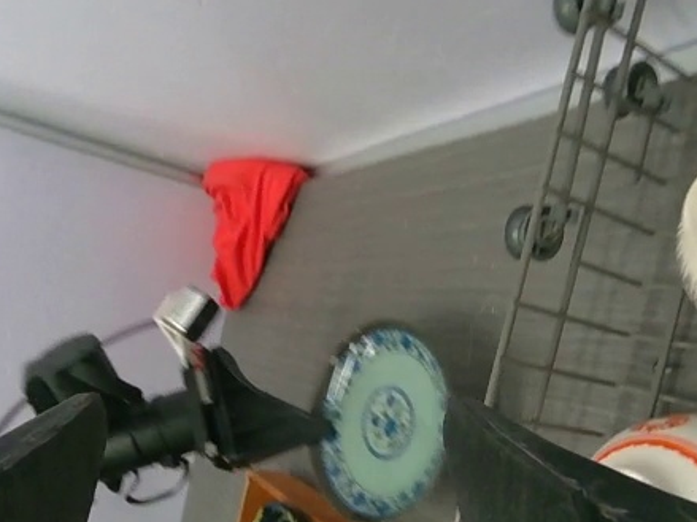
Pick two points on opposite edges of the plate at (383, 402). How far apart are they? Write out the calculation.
Real size ≈ 13.8 cm
Edge pixels: (366, 521), (398, 327)
Size in pixels = √((398 − 366)² + (521 − 327)²) = 197 px
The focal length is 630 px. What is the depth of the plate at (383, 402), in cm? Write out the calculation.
Distance = focal length × real size / size in pixels = 630 × 13.8 / 197 = 44.1 cm
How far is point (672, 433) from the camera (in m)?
0.273
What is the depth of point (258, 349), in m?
0.819
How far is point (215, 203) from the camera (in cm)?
93.0
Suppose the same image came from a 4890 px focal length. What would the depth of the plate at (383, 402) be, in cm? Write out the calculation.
Distance = focal length × real size / size in pixels = 4890 × 13.8 / 197 = 342.5 cm
